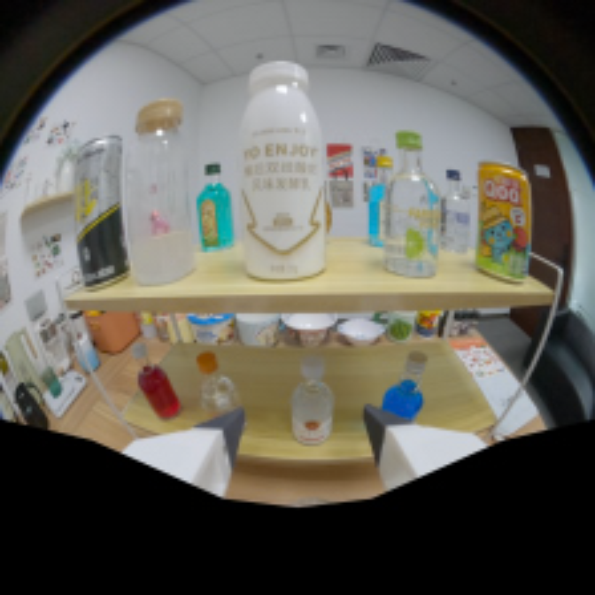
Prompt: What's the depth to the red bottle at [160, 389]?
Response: 20.4 centimetres.

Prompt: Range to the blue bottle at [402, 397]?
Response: The camera is 17.6 centimetres from the blue bottle at [402, 397].

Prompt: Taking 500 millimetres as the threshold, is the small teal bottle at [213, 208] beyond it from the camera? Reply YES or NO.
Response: NO

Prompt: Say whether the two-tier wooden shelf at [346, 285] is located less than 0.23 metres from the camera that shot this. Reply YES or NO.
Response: YES

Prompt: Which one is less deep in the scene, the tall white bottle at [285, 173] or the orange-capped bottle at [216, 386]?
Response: Should be the tall white bottle.

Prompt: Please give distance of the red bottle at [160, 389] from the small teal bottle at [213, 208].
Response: The distance is about 20.2 centimetres.

